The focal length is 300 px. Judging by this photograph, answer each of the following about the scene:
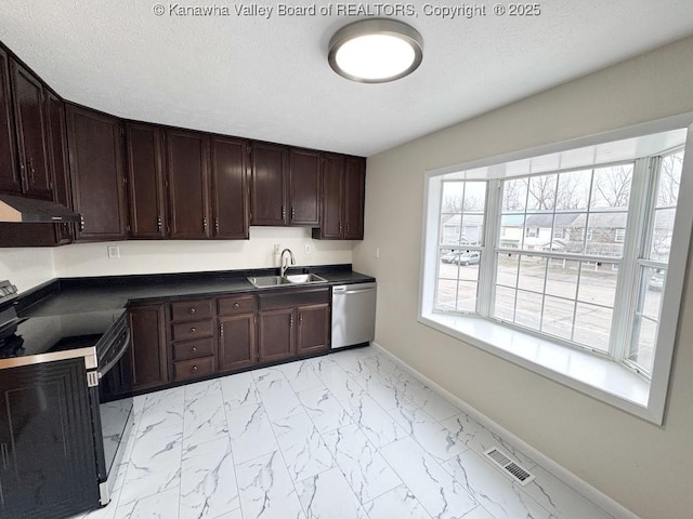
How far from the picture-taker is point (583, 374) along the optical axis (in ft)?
5.86

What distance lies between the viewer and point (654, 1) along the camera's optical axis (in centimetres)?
113

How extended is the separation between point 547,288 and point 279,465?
230 centimetres

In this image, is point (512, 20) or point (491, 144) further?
point (491, 144)

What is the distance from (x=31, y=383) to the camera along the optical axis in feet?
4.41

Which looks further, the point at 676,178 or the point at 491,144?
the point at 491,144

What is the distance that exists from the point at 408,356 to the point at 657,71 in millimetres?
2652

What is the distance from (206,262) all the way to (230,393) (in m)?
1.37

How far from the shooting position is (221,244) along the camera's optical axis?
325 cm

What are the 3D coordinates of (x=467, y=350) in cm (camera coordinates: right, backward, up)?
(99, -242, -75)

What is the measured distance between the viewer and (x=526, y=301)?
8.06ft

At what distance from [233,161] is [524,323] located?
121 inches

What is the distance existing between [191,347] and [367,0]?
9.30ft

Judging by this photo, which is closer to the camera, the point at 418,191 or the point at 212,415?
the point at 212,415

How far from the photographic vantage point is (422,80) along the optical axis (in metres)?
1.73

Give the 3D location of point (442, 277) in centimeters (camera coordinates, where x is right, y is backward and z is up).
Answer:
(96, -296, -18)

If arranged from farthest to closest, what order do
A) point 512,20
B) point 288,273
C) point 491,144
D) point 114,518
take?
point 288,273
point 491,144
point 114,518
point 512,20

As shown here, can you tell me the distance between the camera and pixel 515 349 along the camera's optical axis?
2131mm

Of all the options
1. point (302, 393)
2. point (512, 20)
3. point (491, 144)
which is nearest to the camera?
point (512, 20)

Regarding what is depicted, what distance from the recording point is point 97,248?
2.71 metres

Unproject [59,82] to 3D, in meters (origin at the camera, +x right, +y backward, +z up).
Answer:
(-1.79, -1.85, 1.10)

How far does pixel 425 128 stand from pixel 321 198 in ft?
4.61

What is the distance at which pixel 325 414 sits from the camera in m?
2.35
